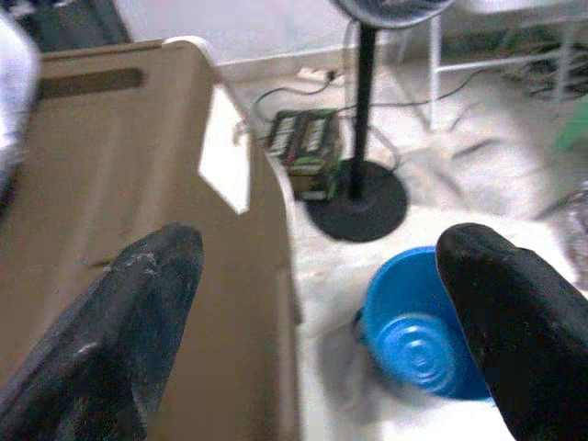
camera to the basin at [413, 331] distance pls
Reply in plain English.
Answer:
By my estimate, the basin at [413, 331] is 81.2 centimetres from the camera.
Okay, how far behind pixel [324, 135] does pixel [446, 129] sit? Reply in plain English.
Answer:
The depth of pixel [446, 129] minus the depth of pixel [324, 135] comes out to 18.9 centimetres.
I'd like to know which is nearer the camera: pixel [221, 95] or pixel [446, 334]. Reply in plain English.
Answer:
Out of pixel [221, 95] and pixel [446, 334], closest to the camera is pixel [221, 95].
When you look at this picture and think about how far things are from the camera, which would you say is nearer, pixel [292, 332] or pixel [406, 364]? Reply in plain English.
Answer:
Depth-wise, of pixel [292, 332] and pixel [406, 364], the nearer is pixel [292, 332].
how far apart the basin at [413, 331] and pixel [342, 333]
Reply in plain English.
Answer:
The distance from the basin at [413, 331] to pixel [342, 333] is 15.6 centimetres.
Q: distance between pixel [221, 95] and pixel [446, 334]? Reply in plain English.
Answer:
The distance of pixel [221, 95] from pixel [446, 334] is about 71.4 centimetres.
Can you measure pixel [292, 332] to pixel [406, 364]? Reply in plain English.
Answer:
Straight-line distance, pixel [292, 332] to pixel [406, 364]: 56.9 centimetres.
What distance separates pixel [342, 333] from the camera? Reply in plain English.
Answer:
The distance between the lens and pixel [342, 333] is 83.9 centimetres.
